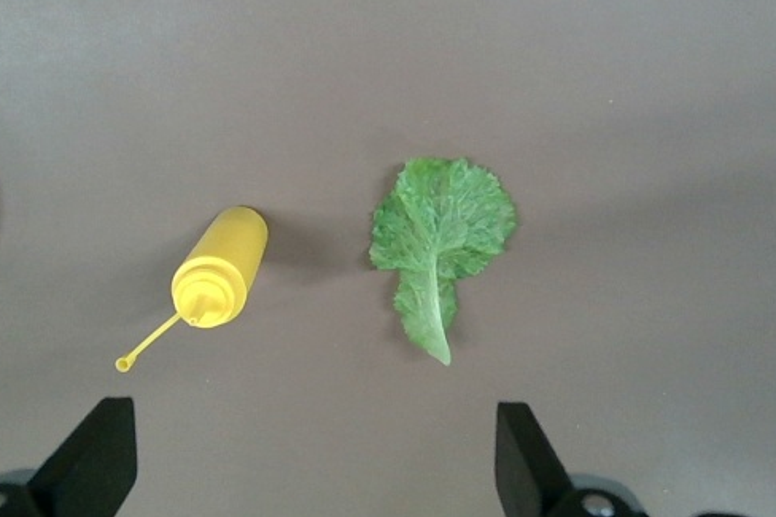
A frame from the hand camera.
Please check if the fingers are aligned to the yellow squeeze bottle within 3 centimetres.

no

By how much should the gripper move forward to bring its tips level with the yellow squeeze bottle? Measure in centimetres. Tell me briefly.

Something like 22 centimetres.

